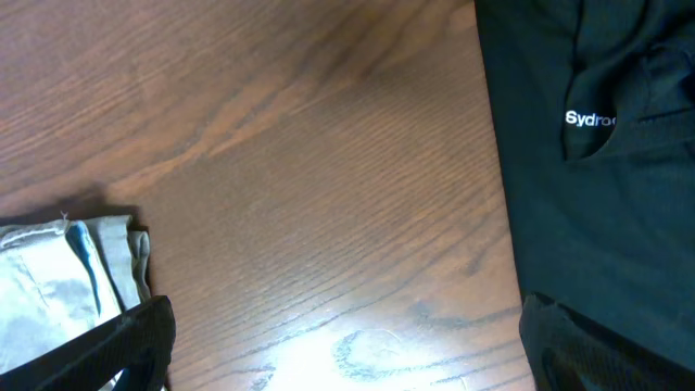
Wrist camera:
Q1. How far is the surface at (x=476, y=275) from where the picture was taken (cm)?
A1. 27.9

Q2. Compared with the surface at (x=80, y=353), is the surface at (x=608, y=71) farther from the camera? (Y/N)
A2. Y

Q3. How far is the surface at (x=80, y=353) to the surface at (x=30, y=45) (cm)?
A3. 36.3

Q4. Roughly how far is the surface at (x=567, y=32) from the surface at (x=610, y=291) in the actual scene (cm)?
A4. 20.0

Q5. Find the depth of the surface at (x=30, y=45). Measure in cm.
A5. 30.4

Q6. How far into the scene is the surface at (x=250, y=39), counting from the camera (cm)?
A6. 29.4

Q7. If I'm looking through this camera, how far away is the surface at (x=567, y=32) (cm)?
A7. 26.4

